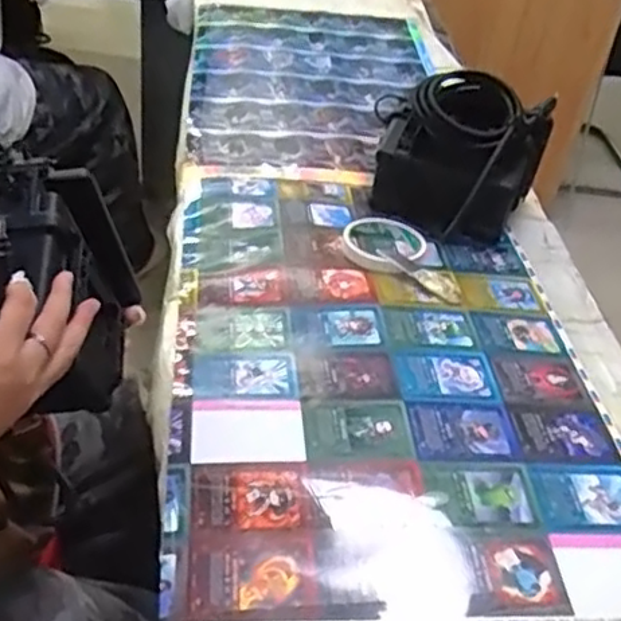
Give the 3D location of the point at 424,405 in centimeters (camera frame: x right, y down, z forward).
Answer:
(9.7, 8.1, 68.1)

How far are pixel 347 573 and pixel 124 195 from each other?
127.9cm

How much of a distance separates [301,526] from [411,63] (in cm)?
89.6

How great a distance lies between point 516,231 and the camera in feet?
3.030

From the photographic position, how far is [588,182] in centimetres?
233.1

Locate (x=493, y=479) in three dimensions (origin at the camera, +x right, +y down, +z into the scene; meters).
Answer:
(0.145, 0.134, 0.632)

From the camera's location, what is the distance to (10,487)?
76.4 centimetres

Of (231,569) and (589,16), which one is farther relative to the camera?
(589,16)

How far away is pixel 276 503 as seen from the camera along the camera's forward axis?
1.956ft

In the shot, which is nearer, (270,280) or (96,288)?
(96,288)

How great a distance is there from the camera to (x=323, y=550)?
572 millimetres

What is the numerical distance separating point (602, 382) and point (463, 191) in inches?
9.69

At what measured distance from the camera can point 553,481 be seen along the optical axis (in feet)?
2.104

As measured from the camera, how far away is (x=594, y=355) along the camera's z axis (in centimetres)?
77.1

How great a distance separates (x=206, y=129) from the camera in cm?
103.5

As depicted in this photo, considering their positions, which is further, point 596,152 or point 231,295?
point 596,152

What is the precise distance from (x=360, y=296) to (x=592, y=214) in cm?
171.2

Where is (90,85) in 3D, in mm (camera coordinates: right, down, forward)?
(-440, -451, 1589)

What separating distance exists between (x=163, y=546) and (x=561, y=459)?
1.077 ft

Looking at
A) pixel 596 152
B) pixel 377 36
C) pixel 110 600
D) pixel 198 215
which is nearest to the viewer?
pixel 110 600

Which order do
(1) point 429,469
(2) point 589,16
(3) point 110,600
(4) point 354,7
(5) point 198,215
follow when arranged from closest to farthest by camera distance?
(1) point 429,469 < (3) point 110,600 < (5) point 198,215 < (4) point 354,7 < (2) point 589,16

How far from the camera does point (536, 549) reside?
1.942 ft

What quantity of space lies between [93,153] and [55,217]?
114.9 cm
